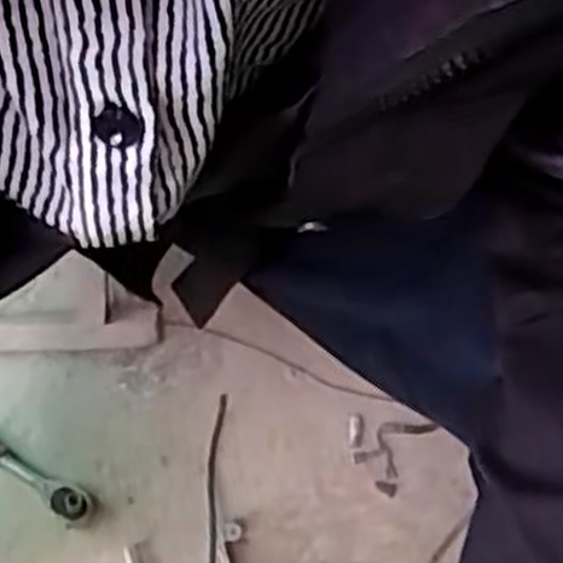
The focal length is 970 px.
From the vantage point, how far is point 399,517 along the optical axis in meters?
0.796

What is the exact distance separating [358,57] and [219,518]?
59.1cm

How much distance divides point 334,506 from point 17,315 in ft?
1.017

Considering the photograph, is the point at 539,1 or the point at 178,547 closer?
the point at 539,1

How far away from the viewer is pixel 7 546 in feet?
2.514

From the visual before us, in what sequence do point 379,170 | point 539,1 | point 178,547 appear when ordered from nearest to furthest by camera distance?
1. point 539,1
2. point 379,170
3. point 178,547

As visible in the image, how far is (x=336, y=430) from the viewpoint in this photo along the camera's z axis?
817 mm

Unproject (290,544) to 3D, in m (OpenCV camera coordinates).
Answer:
(0.006, 0.205, 0.780)

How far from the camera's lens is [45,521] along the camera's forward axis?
2.549 feet

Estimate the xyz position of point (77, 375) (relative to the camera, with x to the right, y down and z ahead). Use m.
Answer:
(-0.174, 0.079, 0.824)

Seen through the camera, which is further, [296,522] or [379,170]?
[296,522]

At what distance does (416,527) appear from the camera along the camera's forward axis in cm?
79.3

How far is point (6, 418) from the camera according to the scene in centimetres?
80.5

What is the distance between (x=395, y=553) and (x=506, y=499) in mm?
491

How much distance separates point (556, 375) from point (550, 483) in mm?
34

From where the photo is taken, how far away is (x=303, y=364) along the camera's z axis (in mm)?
833

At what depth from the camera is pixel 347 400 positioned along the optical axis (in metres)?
0.824

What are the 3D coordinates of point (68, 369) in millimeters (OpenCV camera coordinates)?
(-182, 74, 826)

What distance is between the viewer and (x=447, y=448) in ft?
2.651

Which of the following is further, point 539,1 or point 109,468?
point 109,468

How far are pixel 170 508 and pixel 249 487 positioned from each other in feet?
0.211

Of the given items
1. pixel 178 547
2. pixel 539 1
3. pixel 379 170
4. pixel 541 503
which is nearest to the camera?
pixel 539 1

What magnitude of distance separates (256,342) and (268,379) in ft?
0.115
